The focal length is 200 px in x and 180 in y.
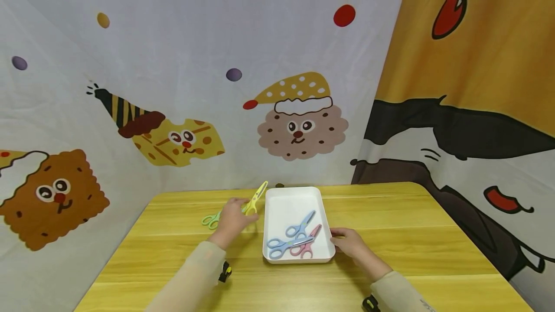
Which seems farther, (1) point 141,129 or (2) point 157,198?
(2) point 157,198

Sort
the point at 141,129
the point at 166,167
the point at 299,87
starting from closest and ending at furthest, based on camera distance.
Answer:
the point at 299,87
the point at 141,129
the point at 166,167

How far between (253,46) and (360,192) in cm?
61.8

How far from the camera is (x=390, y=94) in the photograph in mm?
542

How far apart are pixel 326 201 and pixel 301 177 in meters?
0.129

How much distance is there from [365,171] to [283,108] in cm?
41.6

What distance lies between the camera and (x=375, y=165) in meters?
0.725

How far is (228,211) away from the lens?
19.92 inches

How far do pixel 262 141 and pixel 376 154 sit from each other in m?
0.391

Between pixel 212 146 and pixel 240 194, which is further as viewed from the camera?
pixel 240 194

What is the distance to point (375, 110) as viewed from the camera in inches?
22.55

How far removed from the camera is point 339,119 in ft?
1.906

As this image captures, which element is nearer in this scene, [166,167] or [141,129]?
[141,129]

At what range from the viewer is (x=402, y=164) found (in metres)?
0.729

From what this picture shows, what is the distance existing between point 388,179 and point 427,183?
126mm

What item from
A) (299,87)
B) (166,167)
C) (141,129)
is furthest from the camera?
(166,167)

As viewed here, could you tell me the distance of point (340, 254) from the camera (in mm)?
556

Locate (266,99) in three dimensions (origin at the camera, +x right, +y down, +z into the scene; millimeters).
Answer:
(-24, -164, 530)

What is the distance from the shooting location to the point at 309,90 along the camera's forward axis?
20.52 inches

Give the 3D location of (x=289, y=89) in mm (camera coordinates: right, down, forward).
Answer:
(35, -187, 517)

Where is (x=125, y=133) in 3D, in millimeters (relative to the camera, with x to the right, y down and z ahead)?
(-438, -75, 590)

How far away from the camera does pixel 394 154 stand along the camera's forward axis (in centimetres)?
69.4

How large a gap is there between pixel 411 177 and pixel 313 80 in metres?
0.573
